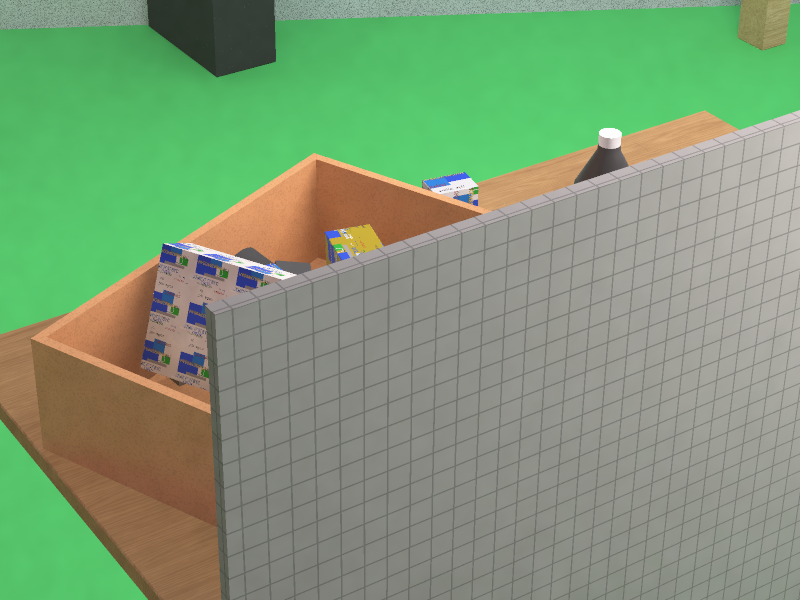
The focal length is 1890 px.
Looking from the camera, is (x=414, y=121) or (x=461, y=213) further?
(x=414, y=121)

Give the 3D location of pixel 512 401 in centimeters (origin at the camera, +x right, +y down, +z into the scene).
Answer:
(12.4, 11.2, 208.3)

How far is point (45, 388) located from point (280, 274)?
0.329 m

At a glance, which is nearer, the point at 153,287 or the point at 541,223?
the point at 541,223

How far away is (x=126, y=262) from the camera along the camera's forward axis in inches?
181.97

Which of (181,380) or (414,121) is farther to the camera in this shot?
(414,121)

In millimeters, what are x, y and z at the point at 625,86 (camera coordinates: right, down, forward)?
(654, -620, 5482)

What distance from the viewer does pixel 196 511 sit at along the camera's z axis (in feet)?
7.588

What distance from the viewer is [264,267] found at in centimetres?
244.8

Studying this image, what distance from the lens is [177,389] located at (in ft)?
8.355

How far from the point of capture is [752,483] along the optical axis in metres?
2.417

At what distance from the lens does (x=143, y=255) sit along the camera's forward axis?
15.259 ft

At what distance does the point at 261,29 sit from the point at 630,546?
3.440 m

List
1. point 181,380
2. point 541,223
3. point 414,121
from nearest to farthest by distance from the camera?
point 541,223 < point 181,380 < point 414,121

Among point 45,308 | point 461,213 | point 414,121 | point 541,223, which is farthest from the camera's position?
point 414,121

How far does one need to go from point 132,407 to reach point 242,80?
3298 mm

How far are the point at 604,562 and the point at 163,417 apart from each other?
566 mm

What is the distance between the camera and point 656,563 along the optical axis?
2.378m

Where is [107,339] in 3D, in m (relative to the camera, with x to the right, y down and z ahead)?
(-0.381, 0.051, 2.458)

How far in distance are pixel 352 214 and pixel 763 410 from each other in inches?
28.03

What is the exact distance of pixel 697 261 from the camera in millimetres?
2152

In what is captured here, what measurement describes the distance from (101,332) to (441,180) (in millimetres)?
723

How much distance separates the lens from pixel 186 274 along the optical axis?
8.067 feet
